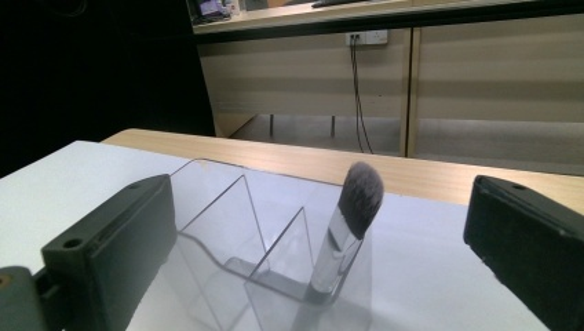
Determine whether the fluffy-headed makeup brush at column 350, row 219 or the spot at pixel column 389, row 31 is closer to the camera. the fluffy-headed makeup brush at column 350, row 219
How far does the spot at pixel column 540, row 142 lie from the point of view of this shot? 140.2 centimeters
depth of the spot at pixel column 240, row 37 107.4 centimeters
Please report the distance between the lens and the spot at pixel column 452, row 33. 112.6 centimeters
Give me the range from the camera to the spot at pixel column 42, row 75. 106.4 centimeters
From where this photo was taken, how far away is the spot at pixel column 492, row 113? 121.5 centimeters
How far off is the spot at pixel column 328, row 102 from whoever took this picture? 147.1 centimeters
